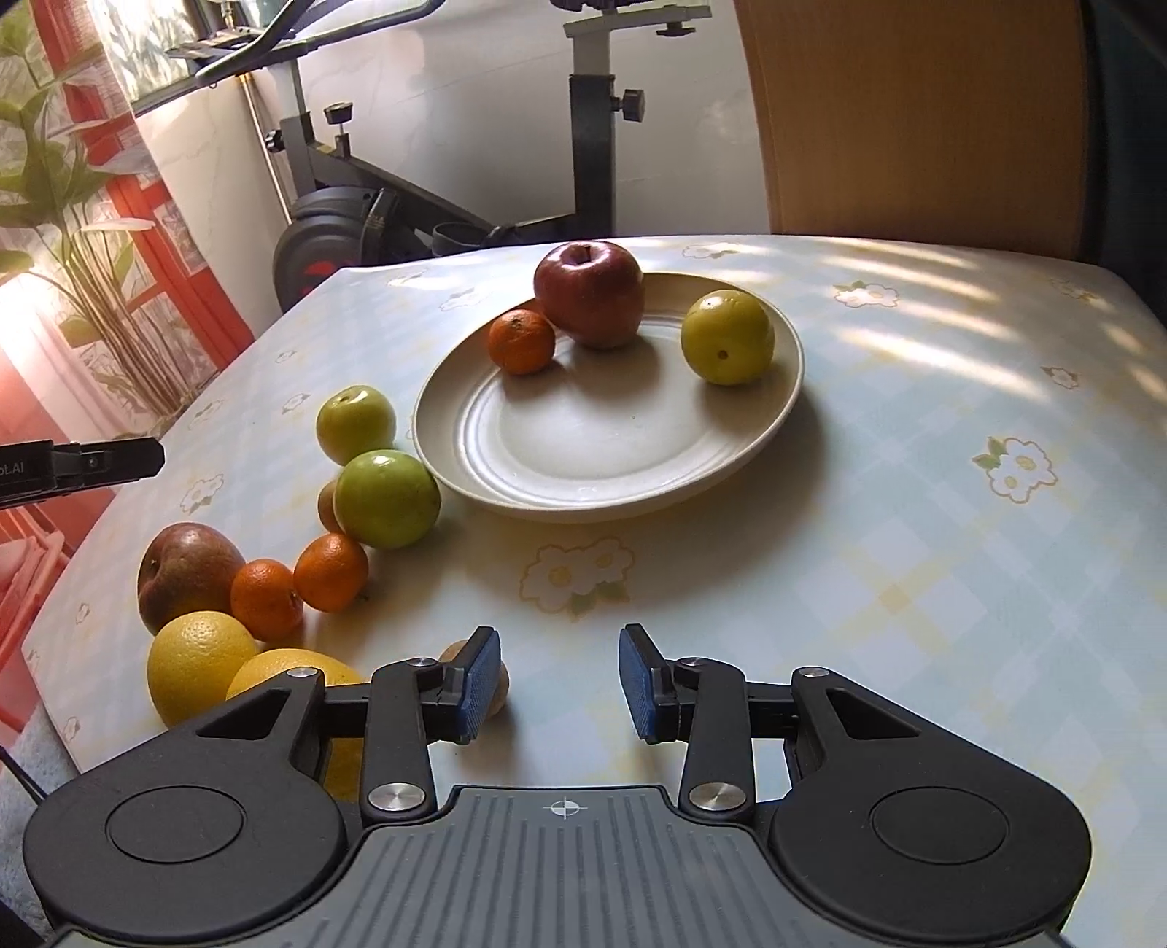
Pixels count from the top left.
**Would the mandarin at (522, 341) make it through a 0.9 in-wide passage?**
No.

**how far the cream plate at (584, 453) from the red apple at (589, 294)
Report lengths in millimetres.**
Straight line: 87 mm.

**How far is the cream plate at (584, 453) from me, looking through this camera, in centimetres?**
It's about 25.5 cm away.

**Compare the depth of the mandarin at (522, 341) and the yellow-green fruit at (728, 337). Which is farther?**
I'd go with the mandarin.

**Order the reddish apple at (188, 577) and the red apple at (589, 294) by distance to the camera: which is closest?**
That would be the reddish apple.

